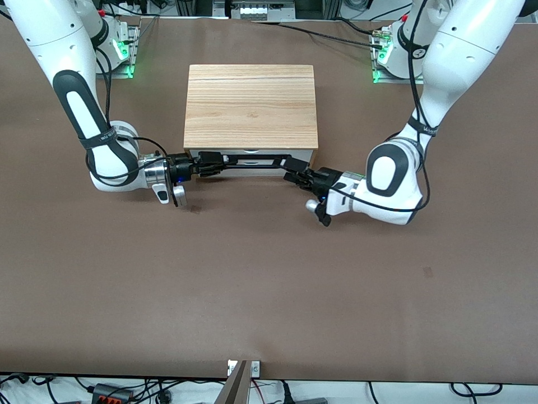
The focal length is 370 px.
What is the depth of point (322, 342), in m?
0.99
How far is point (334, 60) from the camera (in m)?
1.29
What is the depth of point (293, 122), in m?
0.96
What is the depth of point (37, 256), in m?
1.06
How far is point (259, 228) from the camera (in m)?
1.09
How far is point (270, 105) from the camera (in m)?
0.98
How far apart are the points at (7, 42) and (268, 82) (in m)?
1.00
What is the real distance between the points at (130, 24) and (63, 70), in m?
0.78
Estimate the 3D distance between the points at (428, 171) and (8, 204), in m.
1.30
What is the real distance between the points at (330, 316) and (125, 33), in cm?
116.8
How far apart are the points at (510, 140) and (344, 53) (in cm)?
61.3
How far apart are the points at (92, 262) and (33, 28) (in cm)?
63.9
